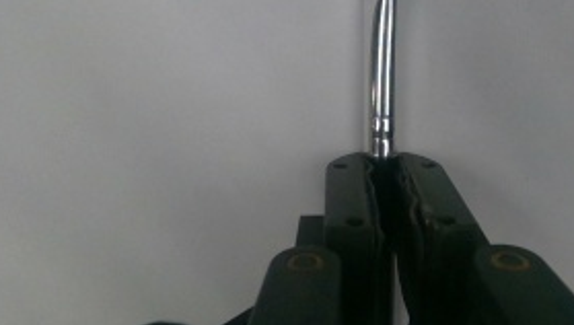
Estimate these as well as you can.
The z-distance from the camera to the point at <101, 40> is 10.9cm.
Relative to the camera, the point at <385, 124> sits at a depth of 10.3cm.
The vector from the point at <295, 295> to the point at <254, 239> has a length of 5.5cm.
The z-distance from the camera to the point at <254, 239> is 11.5cm.
